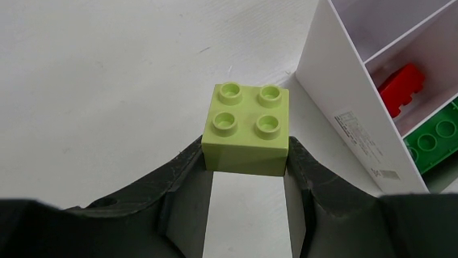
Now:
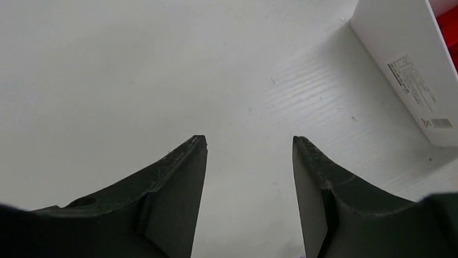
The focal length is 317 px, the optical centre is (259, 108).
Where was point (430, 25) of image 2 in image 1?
[368, 87]
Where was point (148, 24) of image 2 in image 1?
[85, 85]
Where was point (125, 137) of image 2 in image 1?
hidden
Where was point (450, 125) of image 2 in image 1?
[397, 177]
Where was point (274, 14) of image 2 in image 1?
[219, 70]
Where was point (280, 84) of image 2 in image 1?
hidden
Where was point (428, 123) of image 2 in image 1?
[378, 173]
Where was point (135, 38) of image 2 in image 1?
[71, 101]
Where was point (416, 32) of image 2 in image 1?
[356, 92]
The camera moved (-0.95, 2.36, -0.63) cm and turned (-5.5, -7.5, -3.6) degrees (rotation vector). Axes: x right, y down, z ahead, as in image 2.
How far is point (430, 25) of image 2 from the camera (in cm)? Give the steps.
In image 1: (368, 87)
Lens distortion: small
Without the rotation = (368, 87) rotated by (5.5, 7.5, 3.6) degrees = (421, 63)
Parallax in y = 63 - 25 = 38 px
Pixels from centre = 63 - 108 = -45 px
Depth = (focal length * move down - pixels from centre * move ahead) / parallax = (317 * 2.36 - (-45) * (-0.63)) / 38 = (748.12 - 28.35) / 38 = 719.77 / 38 = 18.9 cm
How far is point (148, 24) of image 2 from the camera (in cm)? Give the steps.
In image 1: (85, 85)
Lens distortion: small
Without the rotation = (85, 85) rotated by (5.5, 7.5, 3.6) degrees = (136, 47)
Parallax in y = 47 - 24 = 23 px
Pixels from centre = 47 - 108 = -61 px
Depth = (focal length * move down - pixels from centre * move ahead) / parallax = (317 * 2.36 - (-61) * (-0.63)) / 23 = (748.12 - 38.43) / 23 = 709.69 / 23 = 30.9 cm
